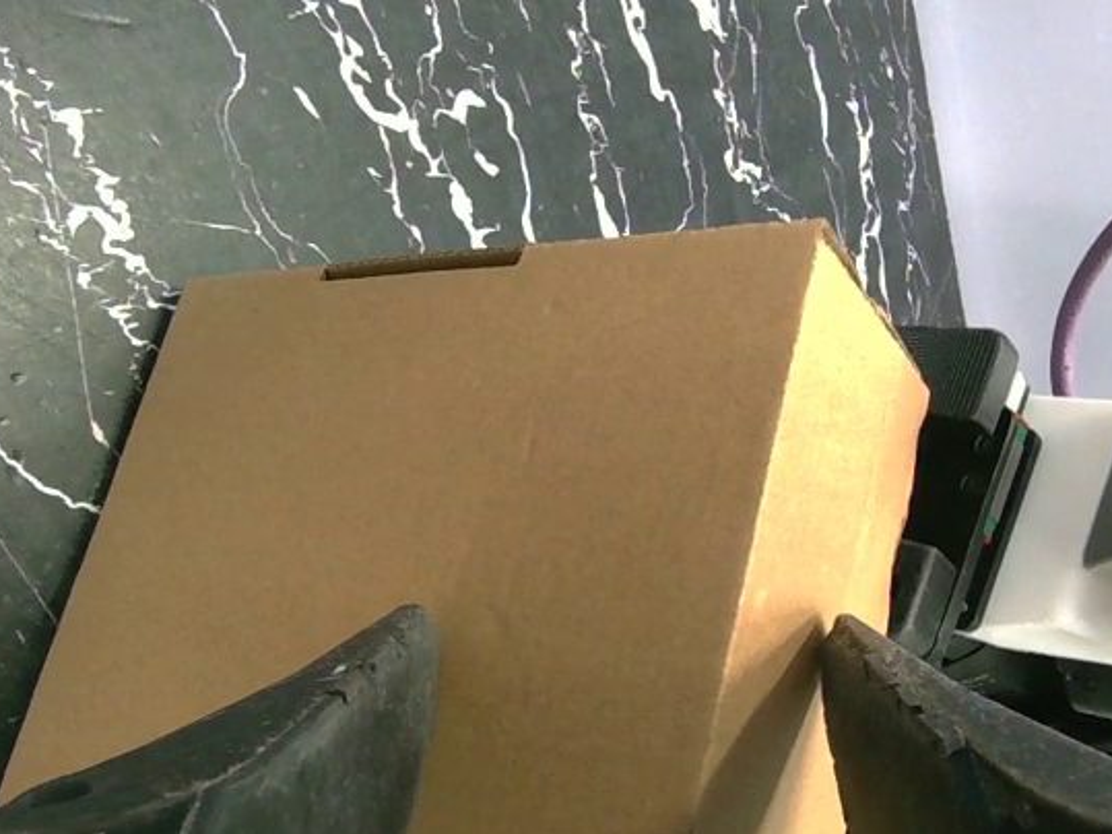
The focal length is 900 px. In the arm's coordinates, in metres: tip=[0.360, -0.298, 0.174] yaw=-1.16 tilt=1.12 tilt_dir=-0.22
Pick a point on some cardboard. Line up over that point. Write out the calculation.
Cardboard: pixel (566, 442)
Spot straight below the gripper: (196, 541)
Offset right in the picture ≈ -0.005 m, ignoring height (the point only appears right of the landing spot because of the viewpoint)
Offset up in the picture ≈ 0.027 m
Picture right, in the arm's axes = (cos(yaw), sin(yaw)) = (cos(-1.16), sin(-1.16)) = (0.399, -0.917)
Picture up, in the arm's axes = (-sin(yaw), cos(yaw)) = (0.917, 0.399)
Move = offset right × picture right + offset up × picture up = -0.005 × (0.399, -0.917) + 0.027 × (0.917, 0.399) = (0.023, 0.015) m
New position = tip + move = (0.360, -0.298) + (0.023, 0.015) = (0.383, -0.283) m
Distance to move = √(0.023² + 0.015²) = 0.027 m
Lined up before the move (within 0.02 m)? 0.027 ≥ 0.02, so no
